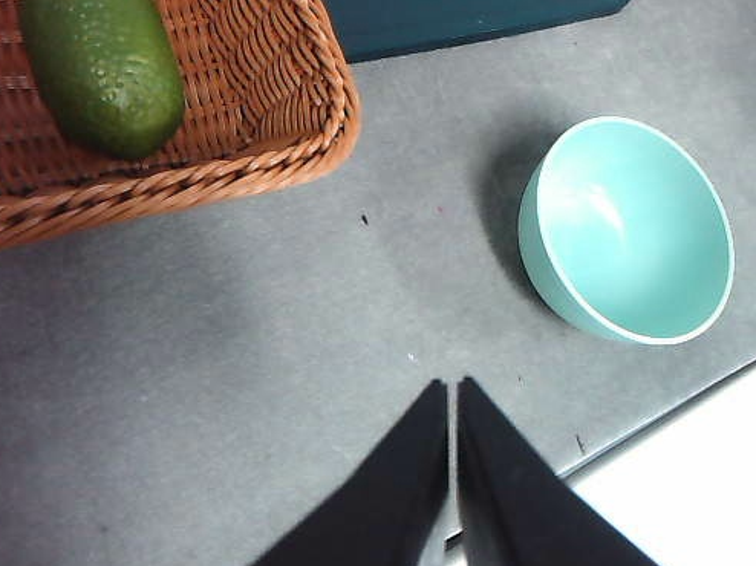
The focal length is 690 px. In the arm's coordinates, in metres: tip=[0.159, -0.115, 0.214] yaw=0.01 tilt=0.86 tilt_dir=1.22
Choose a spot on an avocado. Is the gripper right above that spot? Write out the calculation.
Avocado: at (100, 54)
Spot straight below the gripper: (275, 488)
Error right in the picture ~ -0.090 m
Error up in the picture ~ 0.142 m
Picture right, in the arm's axes = (cos(yaw), sin(yaw)) = (cos(0.01), sin(0.01)) = (1.000, 0.010)
Picture up, in the arm's axes = (-sin(yaw), cos(yaw)) = (-0.010, 1.000)
Move = error right * picture right + error up * picture up = -0.090 * (1.000, 0.010) + 0.142 * (-0.010, 1.000) = (-0.091, 0.141) m
Target = tip + move = (0.159, -0.115) + (-0.091, 0.141) = (0.068, 0.026) m
Length of the move = sqrt((-0.091)**2 + 0.141**2) = 0.168 m
Lined up (within 0.02 m)? 0.168 >= 0.02, so no
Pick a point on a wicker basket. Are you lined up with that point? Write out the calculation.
Wicker basket: at (282, 48)
Spot straight below the gripper: (275, 488)
Error right in the picture ~ -0.024 m
Error up in the picture ~ 0.179 m
Picture right, in the arm's axes = (cos(yaw), sin(yaw)) = (cos(0.01), sin(0.01)) = (1.000, 0.010)
Picture up, in the arm's axes = (-sin(yaw), cos(yaw)) = (-0.010, 1.000)
Move = error right * picture right + error up * picture up = -0.024 * (1.000, 0.010) + 0.179 * (-0.010, 1.000) = (-0.026, 0.179) m
Target = tip + move = (0.159, -0.115) + (-0.026, 0.179) = (0.133, 0.064) m
Length of the move = sqrt((-0.026)**2 + 0.179**2) = 0.181 m
Lined up (within 0.02 m)? 0.181 >= 0.02, so no
